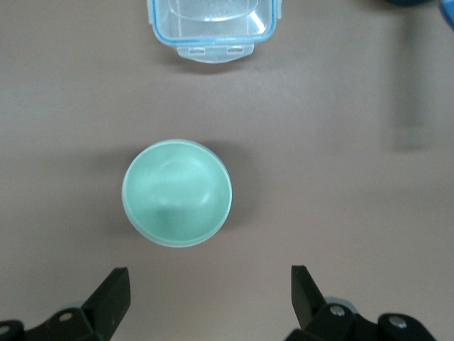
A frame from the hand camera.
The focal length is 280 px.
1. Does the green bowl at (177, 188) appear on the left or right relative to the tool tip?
left
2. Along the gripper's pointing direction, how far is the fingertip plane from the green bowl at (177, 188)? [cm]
about 21.0 cm
